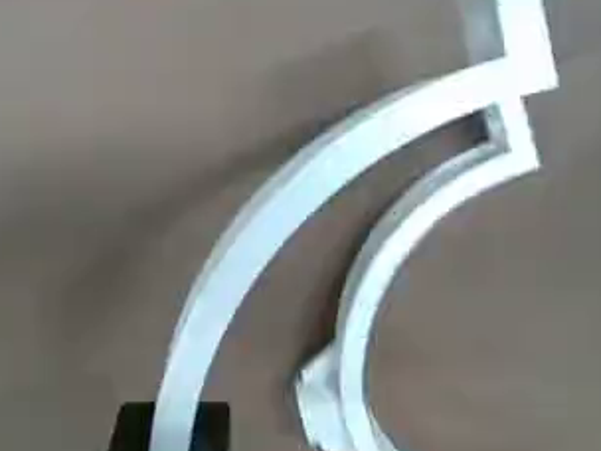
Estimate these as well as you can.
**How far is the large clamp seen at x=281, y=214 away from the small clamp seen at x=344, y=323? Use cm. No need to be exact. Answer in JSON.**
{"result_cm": 7}

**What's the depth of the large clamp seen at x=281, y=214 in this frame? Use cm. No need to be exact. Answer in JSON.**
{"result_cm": 13}

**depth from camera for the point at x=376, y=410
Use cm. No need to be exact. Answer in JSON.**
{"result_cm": 23}

